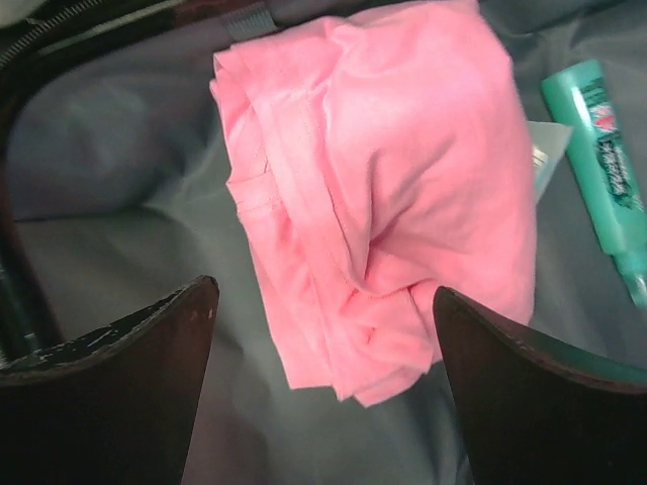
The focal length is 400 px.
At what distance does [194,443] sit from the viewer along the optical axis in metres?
0.211

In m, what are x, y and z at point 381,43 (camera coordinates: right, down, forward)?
(0.028, -0.105, 0.204)

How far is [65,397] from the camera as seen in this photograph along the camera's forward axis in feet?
0.212

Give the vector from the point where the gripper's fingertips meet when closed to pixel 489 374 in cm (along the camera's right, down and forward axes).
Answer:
(4.2, 1.2, -5.1)

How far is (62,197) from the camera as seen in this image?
0.197 meters

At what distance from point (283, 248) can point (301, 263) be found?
1.4 centimetres

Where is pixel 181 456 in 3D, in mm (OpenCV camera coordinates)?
(-43, 61, 114)

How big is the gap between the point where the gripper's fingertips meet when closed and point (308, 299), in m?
0.083

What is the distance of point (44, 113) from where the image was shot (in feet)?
0.587

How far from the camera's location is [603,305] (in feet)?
0.909

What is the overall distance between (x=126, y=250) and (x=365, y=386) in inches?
6.37

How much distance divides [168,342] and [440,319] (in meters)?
0.090

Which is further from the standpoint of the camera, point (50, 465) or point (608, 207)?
point (608, 207)

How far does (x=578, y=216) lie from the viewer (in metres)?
0.281

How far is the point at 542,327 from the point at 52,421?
0.281 m

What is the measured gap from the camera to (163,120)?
0.223 meters

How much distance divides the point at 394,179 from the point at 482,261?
2.86 inches

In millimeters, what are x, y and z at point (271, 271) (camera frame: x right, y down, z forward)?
(-33, 15, 237)

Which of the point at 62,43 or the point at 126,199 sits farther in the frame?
the point at 126,199

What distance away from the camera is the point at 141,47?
7.14 inches

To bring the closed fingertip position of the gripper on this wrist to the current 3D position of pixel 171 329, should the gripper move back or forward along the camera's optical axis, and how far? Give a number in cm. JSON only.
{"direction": "back", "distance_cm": 4.1}

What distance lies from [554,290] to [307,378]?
177mm

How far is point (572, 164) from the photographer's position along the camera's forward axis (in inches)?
10.91

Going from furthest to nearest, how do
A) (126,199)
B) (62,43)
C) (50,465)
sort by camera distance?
1. (126,199)
2. (62,43)
3. (50,465)

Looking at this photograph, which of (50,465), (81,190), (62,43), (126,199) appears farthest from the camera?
(126,199)

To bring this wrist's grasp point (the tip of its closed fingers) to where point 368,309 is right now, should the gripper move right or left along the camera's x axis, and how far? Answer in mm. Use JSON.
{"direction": "right", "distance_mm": 24}
